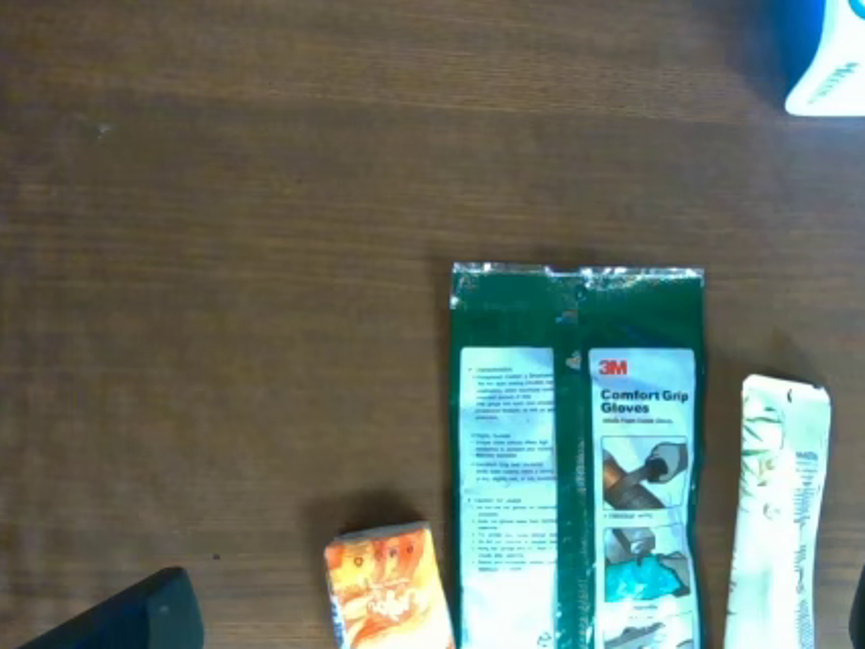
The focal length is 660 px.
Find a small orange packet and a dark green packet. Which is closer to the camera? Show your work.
Small orange packet: at (391, 617), depth: about 32.7 cm
Dark green packet: at (577, 342), depth: about 36.5 cm
Compare the depths: 32.7 < 36.5
Closer: small orange packet
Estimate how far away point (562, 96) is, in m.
0.38
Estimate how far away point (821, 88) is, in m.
0.36
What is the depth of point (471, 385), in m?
0.36
